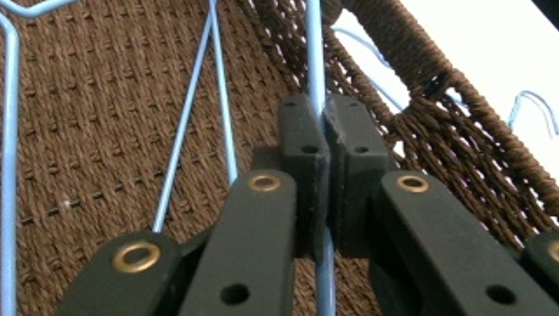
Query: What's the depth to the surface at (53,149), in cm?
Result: About 21.1 centimeters from the camera.
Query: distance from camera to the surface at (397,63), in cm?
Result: Depth: 22.2 centimeters.
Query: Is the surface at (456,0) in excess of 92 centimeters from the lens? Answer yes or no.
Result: No
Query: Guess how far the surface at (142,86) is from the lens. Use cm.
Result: Close to 25.1 centimeters.
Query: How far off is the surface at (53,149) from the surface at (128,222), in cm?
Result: I get 5.8 centimeters.
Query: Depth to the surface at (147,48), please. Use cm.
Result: Close to 26.9 centimeters.
